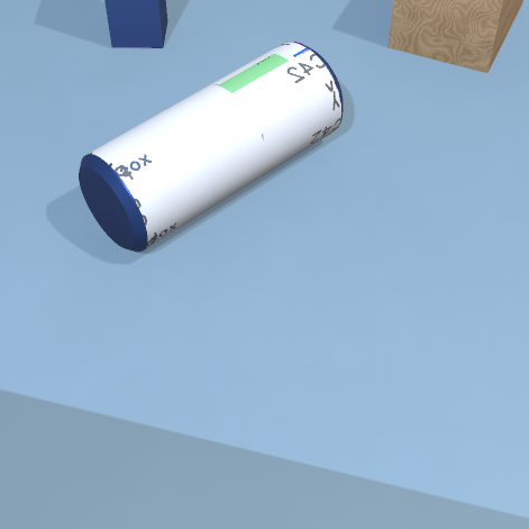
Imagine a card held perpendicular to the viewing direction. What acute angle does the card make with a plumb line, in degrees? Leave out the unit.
50

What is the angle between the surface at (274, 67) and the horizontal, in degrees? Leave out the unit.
0

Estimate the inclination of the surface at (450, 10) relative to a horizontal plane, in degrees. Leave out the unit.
90

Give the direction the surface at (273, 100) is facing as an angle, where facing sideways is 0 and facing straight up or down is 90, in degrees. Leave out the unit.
57

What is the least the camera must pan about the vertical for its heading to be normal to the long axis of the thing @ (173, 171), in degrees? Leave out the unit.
41

